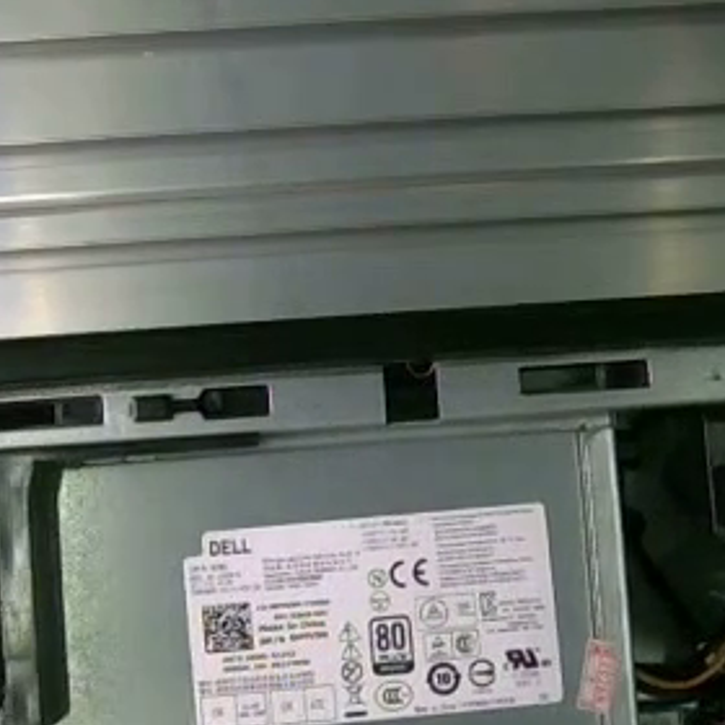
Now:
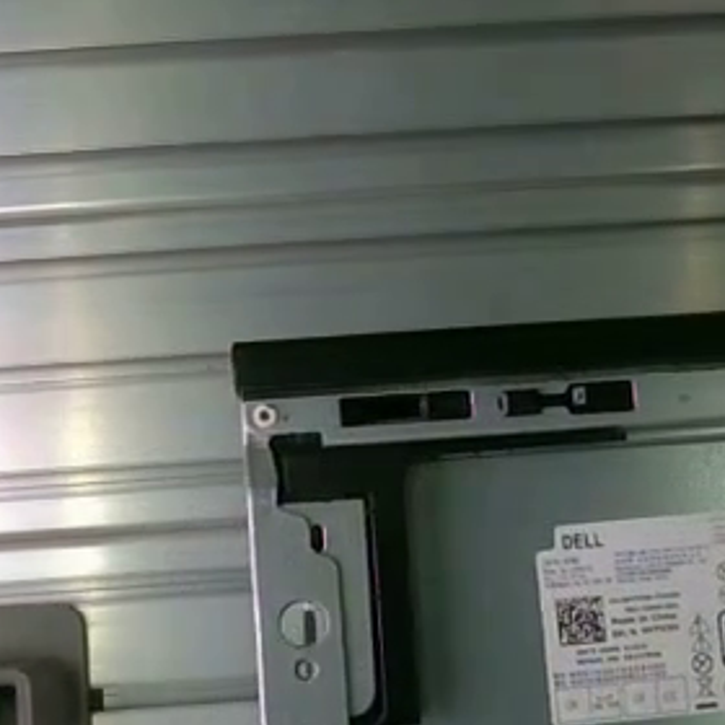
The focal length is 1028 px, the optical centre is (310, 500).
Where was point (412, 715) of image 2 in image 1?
[54, 722]
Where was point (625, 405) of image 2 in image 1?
[260, 410]
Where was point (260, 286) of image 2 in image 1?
[57, 288]
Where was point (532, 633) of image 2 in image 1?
[177, 640]
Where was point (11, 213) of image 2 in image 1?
out of view
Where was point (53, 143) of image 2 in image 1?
out of view
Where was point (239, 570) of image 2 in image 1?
hidden
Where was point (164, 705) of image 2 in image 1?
out of view
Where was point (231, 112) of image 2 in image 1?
[31, 115]
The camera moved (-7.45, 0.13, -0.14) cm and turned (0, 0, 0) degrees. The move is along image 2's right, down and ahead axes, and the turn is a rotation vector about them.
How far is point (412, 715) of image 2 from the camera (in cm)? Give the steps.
In image 1: (54, 722)
Lens distortion: small
With the camera's turn undone = (54, 722) rotated by (0, 0, 0) degrees = (54, 722)
Parallax in x = 54 - 412 = -358 px
Pixels from centre = 54 - 310 = -256 px
Depth = (focal length * move right - pixels from centre * move ahead) / parallax = (1028 * (-7.45) - (-256) * (-0.14)) / (-358) = (-7658.6 - 35.84) / (-358) = -7694.44 / (-358) = 21.5 cm
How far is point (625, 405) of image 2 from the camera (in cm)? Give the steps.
In image 1: (260, 410)
Lens distortion: small
With the camera's turn undone = (260, 410) rotated by (0, 0, 0) degrees = (260, 410)
Parallax in x = 260 - 625 = -365 px
Pixels from centre = 260 - 310 = -50 px
Depth = (focal length * move right - pixels from centre * move ahead) / parallax = (1028 * (-7.45) - (-50) * (-0.14)) / (-365) = (-7658.6 - 7) / (-365) = -7665.6 / (-365) = 21.0 cm
